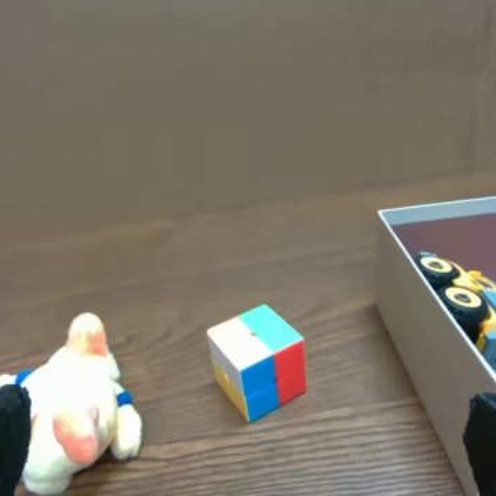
Projected onto the approach axis, the distance from the fingertips to the colour-block cube @ (x=256, y=345) comes to 0.163 m.
